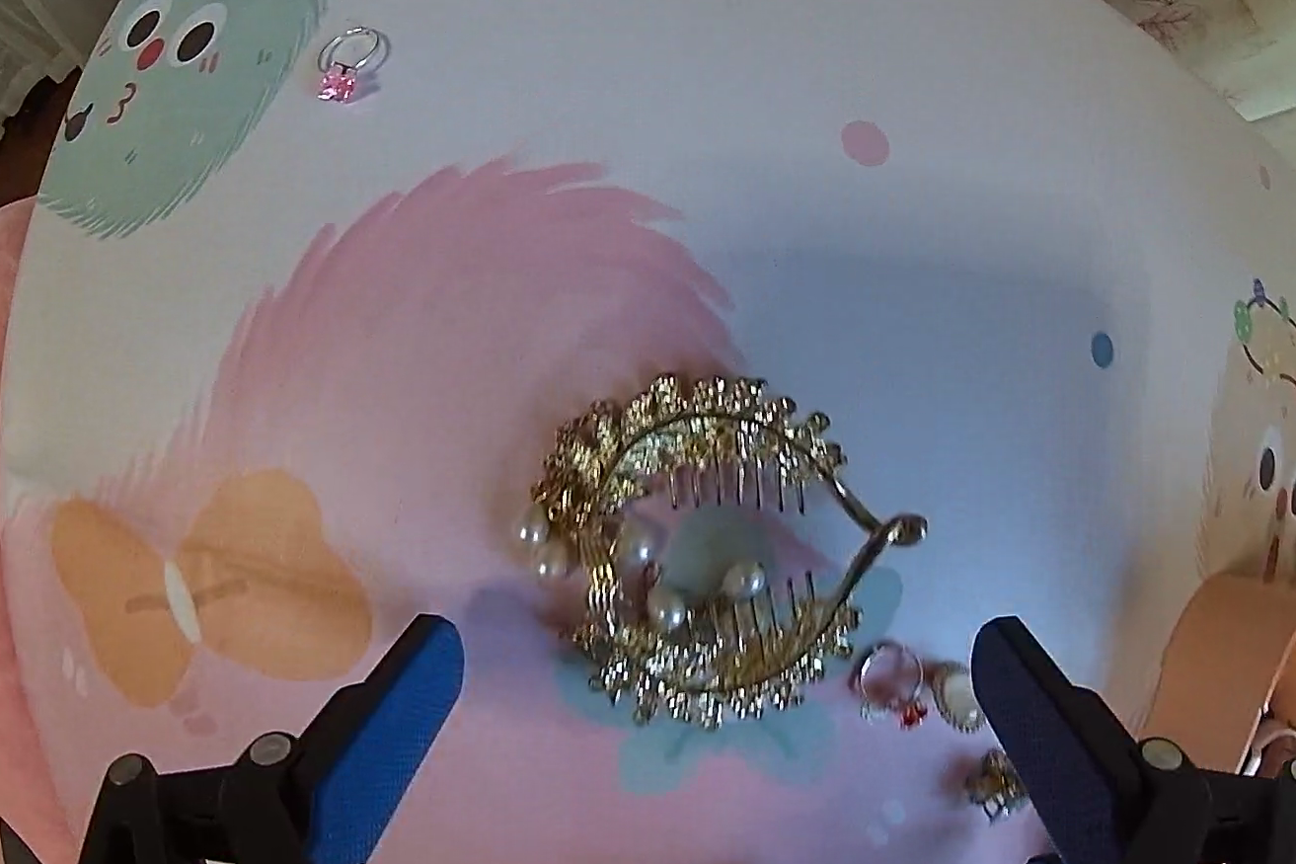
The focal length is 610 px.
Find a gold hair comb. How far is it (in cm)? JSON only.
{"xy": [743, 652], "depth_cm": 12.5}
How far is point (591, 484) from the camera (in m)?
0.12
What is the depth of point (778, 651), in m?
0.12
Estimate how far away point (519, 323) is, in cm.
11.8
